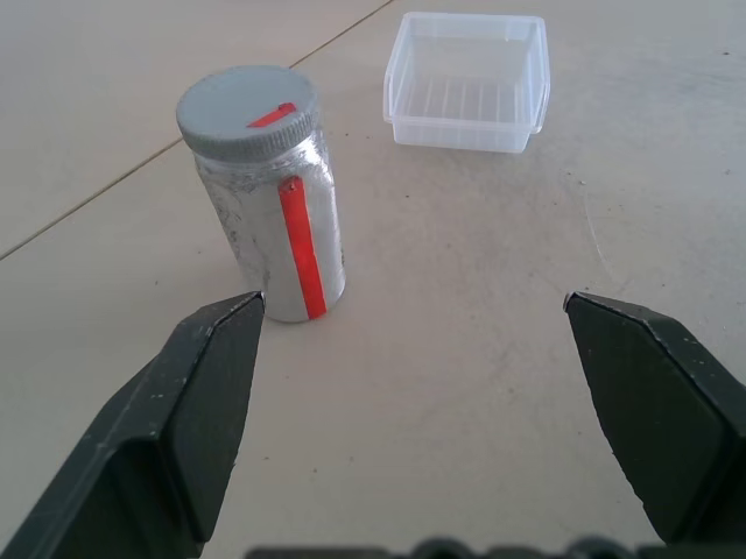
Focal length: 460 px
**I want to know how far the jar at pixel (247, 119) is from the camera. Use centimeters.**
15.5 cm

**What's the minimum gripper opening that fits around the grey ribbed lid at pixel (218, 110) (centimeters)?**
4.9 cm

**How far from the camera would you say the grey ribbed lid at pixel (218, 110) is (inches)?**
6.2 in

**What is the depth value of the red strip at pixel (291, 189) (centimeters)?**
17.0 cm

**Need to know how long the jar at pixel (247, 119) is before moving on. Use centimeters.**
10.9 cm

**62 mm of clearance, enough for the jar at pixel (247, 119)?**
yep

